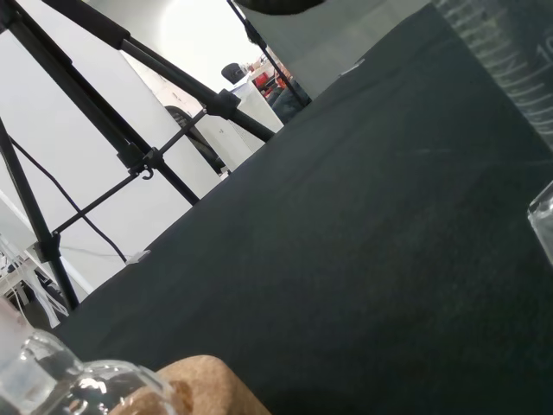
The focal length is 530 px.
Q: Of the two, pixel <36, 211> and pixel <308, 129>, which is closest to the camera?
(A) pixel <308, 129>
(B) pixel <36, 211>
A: (A)
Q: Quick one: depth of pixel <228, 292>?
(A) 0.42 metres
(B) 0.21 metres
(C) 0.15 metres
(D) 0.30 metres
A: (D)
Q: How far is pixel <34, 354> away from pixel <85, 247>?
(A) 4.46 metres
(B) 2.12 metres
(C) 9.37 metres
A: (B)
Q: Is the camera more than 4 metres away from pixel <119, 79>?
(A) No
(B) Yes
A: (A)
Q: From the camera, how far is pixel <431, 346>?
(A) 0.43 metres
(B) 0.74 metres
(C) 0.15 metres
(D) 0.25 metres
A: (C)
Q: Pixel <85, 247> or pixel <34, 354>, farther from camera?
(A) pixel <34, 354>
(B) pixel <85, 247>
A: (B)
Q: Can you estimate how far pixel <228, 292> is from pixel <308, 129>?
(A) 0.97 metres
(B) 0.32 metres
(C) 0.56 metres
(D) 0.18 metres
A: (B)
